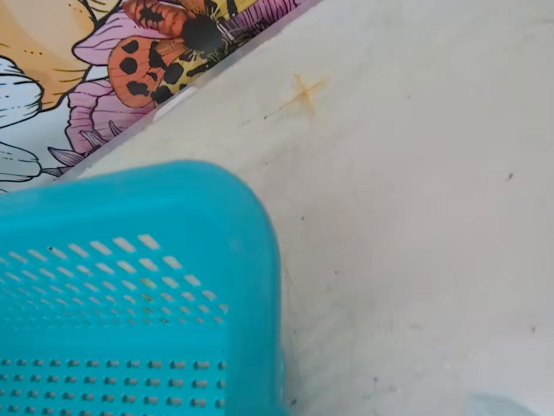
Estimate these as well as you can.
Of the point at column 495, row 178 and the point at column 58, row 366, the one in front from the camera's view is the point at column 495, row 178.
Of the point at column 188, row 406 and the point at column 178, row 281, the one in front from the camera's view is the point at column 178, row 281.
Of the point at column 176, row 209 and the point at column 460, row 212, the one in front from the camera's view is the point at column 176, row 209.
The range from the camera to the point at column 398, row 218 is eight inches.
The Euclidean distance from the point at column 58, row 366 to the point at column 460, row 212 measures ten inches.
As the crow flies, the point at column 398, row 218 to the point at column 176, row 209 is five inches.
